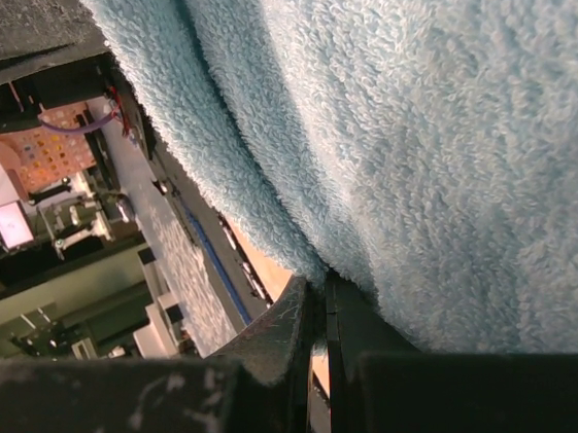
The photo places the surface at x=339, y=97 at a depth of nine centimetres.
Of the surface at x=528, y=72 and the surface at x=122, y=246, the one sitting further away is the surface at x=122, y=246.
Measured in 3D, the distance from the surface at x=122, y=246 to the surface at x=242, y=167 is four hundred fifty-nine centimetres.
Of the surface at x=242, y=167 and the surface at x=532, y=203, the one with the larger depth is the surface at x=242, y=167.
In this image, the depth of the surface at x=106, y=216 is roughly three hundred one centimetres.
